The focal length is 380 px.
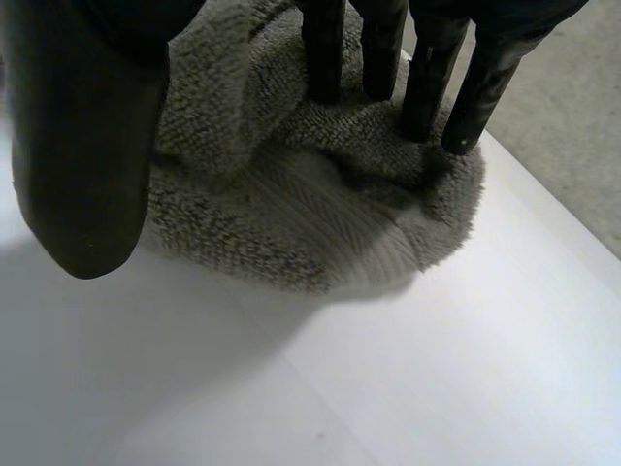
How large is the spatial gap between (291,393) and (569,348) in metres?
0.228

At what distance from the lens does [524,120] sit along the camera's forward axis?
21.21 inches

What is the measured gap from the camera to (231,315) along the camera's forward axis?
13.0cm

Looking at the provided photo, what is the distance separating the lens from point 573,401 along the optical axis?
0.721 ft

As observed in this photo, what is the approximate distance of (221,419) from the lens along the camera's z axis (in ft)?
0.360

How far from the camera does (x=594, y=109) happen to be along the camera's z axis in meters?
0.494

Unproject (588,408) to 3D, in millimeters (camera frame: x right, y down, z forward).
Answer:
(167, 106, 224)

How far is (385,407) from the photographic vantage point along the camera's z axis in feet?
0.471

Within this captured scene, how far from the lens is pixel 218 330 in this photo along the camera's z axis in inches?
4.93

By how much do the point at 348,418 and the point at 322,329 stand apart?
3.2 cm

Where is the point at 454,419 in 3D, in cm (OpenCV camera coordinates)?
(6.2, 8.0, 16.0)

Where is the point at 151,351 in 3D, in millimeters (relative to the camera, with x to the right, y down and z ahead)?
(-46, 36, 114)

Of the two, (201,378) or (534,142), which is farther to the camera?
(534,142)

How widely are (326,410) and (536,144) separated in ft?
1.813

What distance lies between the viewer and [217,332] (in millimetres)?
125

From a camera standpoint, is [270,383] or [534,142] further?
[534,142]

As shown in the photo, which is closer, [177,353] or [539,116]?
[177,353]

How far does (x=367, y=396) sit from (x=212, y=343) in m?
0.062

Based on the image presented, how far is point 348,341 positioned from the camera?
0.496ft
